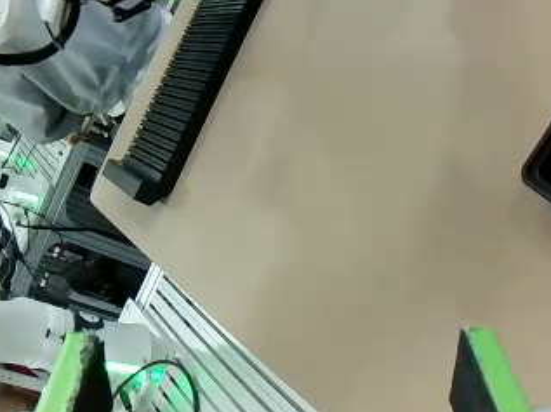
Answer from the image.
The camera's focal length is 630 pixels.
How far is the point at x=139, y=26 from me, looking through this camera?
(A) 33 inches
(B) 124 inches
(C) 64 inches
(C)
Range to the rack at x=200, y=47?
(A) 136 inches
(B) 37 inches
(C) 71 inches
(B)
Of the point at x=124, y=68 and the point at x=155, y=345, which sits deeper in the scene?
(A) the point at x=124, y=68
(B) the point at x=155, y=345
(A)
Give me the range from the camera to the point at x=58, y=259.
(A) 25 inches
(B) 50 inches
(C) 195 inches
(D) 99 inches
(D)
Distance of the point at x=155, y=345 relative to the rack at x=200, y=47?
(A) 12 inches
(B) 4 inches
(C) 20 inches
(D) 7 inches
(C)
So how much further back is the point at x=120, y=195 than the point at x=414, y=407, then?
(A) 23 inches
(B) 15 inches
(A)
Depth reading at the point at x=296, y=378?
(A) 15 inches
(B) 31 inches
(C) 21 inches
(C)
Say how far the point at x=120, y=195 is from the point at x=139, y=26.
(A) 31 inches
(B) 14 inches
(A)
